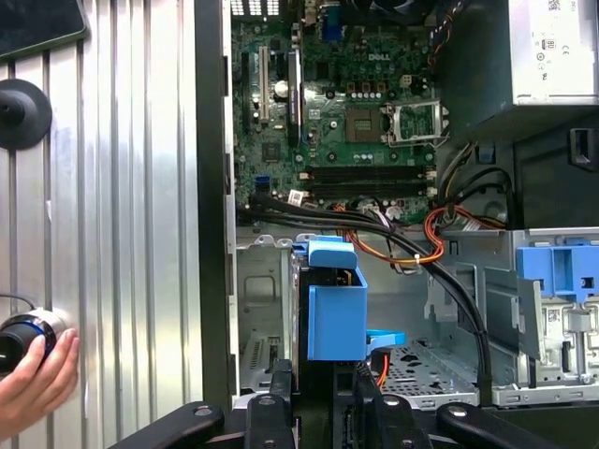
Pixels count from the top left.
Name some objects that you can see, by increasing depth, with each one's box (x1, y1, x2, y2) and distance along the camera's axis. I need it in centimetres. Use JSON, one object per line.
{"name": "blue plastic bracket", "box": [308, 236, 358, 270], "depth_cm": 12.0}
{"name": "blue plastic bracket", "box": [308, 270, 367, 361], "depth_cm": 12.1}
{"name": "blue plastic bracket", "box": [367, 329, 406, 355], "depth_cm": 26.6}
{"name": "blue plastic bracket", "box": [516, 239, 599, 303], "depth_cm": 29.0}
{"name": "black cable bundle", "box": [238, 195, 492, 406], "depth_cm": 37.4}
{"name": "black round suction cup", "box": [0, 80, 52, 150], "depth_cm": 42.6}
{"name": "black RAM module", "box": [306, 166, 426, 184], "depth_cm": 43.2}
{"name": "black RAM module", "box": [308, 181, 427, 200], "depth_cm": 43.3}
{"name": "green motherboard", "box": [232, 22, 441, 223], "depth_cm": 43.9}
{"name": "black cable bundle", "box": [437, 152, 516, 229], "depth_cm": 45.6}

